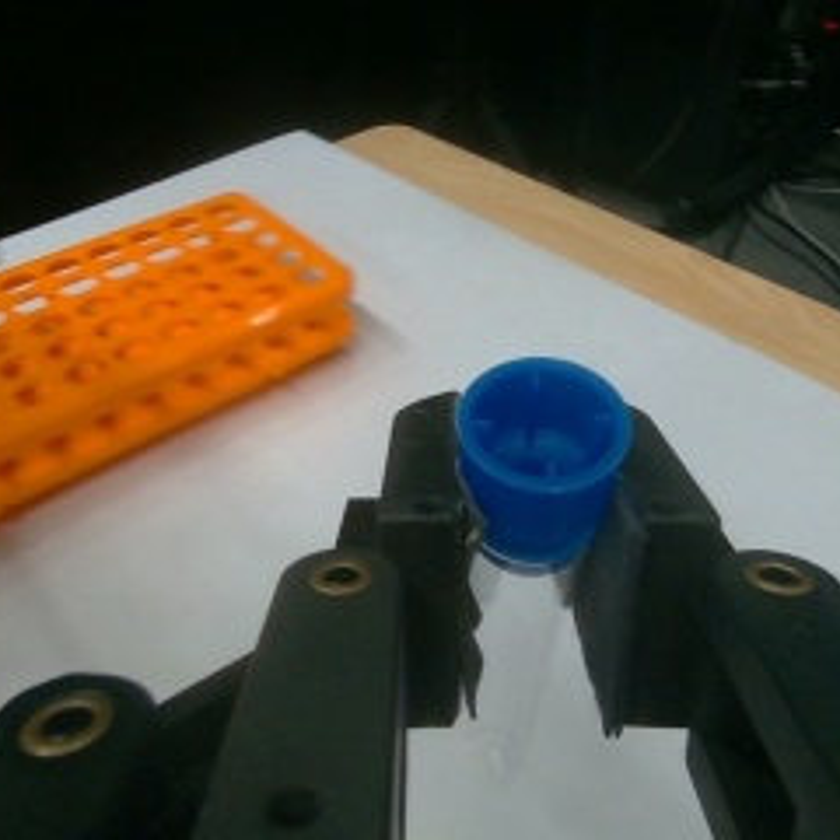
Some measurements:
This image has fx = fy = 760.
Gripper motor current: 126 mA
Query: What is the longest measurement of the blue-capped test tube at pixel column 540, row 460? Tell me briefly.
Result: Maybe 25mm.
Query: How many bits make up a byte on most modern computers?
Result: Eight bits
Query: Is the breadth of the blue-capped test tube at pixel column 540, row 460 smaller than 7mm?
Result: no
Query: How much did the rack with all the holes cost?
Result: I can't tell its price from a photo.
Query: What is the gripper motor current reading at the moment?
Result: 126 mA
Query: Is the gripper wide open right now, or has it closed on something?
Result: It is closed around something, with its jaws pressed against both sides of it.
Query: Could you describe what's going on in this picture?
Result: A black gripper is holding a clear tube with a blue cap above a white-covered table. An orange rack full of holes sits to the left, and a wood-coloured table edge shows near the top right. The background is dark, with some cables visible on the right.
